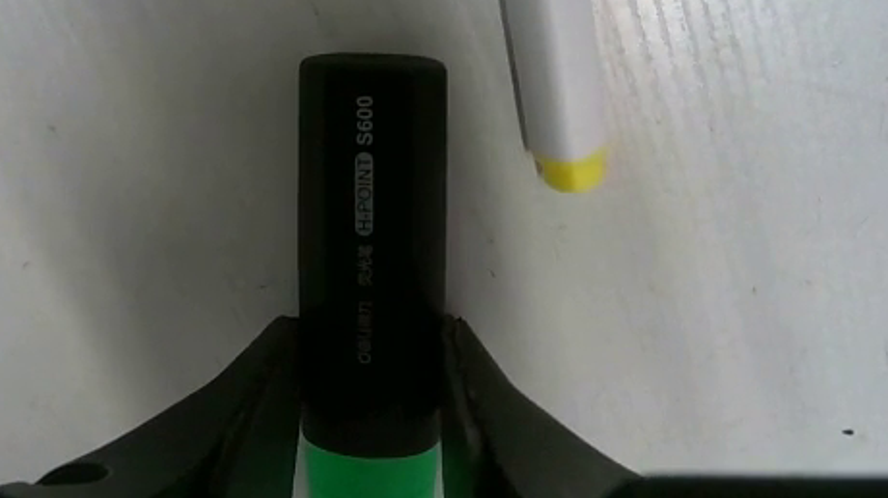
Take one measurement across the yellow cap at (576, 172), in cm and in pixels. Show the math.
Real span ≈ 1.1 cm
Opposite edges: (541, 176), (604, 169)
Apparent span = √((604 - 541)² + (176 - 169)²) = 63 px
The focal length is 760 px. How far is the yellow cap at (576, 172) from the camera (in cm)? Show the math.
Depth = focal length · real span / apparent span = 760 · 1.1 / 63 = 13.3 cm
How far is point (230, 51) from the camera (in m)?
0.128
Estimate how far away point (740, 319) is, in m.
0.145
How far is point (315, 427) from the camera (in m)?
0.139
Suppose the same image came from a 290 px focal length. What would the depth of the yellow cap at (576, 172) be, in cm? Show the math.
Depth = focal length · real span / apparent span = 290 · 1.1 / 63 = 5.1 cm
